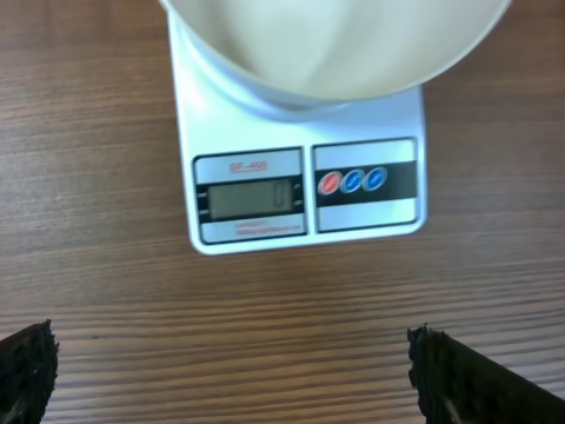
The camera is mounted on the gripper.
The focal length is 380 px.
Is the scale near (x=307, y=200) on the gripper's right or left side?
right

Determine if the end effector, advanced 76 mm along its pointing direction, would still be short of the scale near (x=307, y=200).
yes

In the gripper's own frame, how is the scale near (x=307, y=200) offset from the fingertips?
right: 41 mm, down: 26 mm and forward: 146 mm

